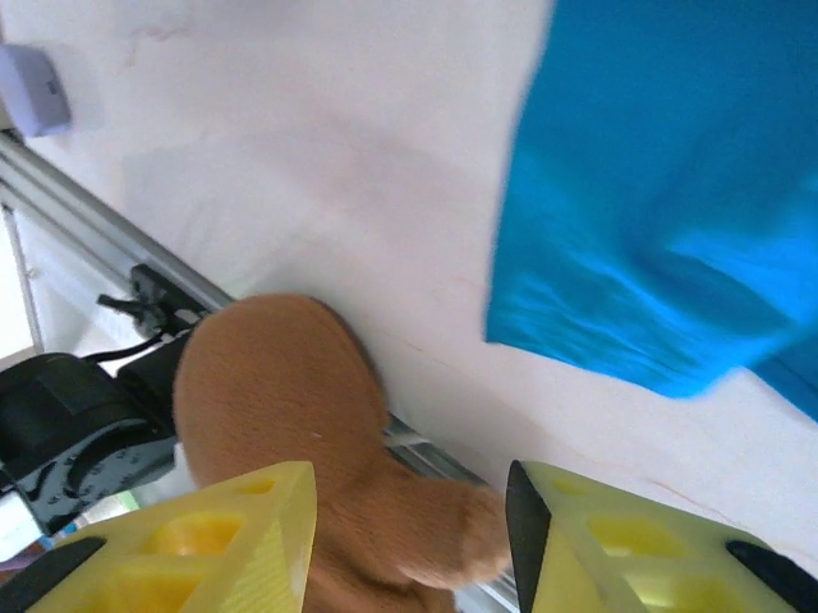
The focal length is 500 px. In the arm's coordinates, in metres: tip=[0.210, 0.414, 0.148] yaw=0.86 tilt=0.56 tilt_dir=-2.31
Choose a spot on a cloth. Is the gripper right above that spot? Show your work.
Cloth: pixel (657, 252)
Where the gripper would land: (587, 275)
Offset right in the image ≈ 0.022 m
Offset up in the image ≈ 0.015 m
Image right, in the arm's axes = (cos(yaw), sin(yaw)) = (cos(0.86), sin(0.86)) = (0.652, 0.758)
Image up, in the arm's axes = (-sin(yaw), cos(yaw)) = (-0.758, 0.652)
Move = offset right × image right + offset up × image up = 0.022 × (0.652, 0.758) + 0.015 × (-0.758, 0.652) = (0.003, 0.026) m
Target = tip + move = (0.210, 0.414) + (0.003, 0.026) = (0.213, 0.440) m
Distance to move = √(0.003² + 0.026²) = 0.026 m
Lined up (within 0.02 m)? 0.026 ≥ 0.02, so no
